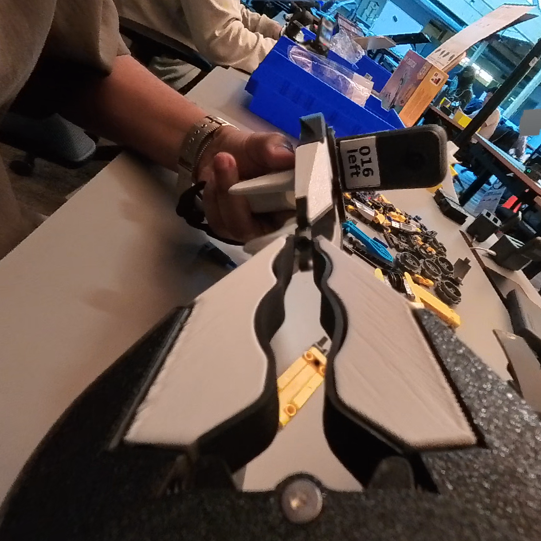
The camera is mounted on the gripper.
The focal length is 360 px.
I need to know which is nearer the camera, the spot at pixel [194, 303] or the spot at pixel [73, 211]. the spot at pixel [194, 303]
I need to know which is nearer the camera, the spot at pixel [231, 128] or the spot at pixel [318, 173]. the spot at pixel [318, 173]
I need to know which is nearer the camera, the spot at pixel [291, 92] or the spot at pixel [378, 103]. the spot at pixel [291, 92]
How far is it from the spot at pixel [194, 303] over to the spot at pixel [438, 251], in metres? 0.528 meters
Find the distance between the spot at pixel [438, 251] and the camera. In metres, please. 0.540 meters
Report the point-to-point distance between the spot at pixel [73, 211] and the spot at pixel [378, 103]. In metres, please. 0.705 meters
